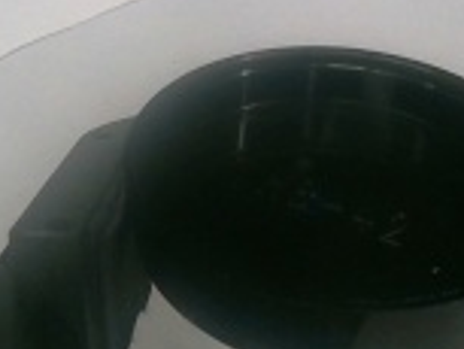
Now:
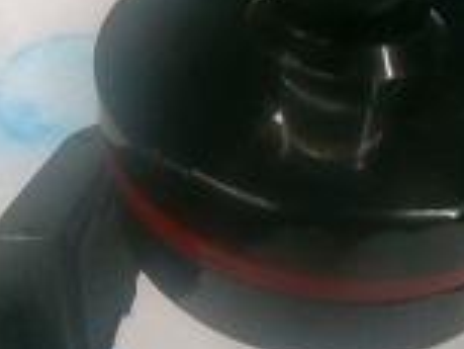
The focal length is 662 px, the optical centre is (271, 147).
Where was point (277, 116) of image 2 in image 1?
out of view
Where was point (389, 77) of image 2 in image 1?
out of view
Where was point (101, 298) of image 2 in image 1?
on the gripper
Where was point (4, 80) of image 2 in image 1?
out of view
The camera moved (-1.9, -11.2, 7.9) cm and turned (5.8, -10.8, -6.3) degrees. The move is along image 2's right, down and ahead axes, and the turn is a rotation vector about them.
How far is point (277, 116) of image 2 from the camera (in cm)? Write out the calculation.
Same point in image 1: out of view, so can't triangulate
Depth ≈ 7.2 cm
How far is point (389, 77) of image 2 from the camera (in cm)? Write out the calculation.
Same point in image 1: out of view, so can't triangulate
Depth ≈ 7.4 cm
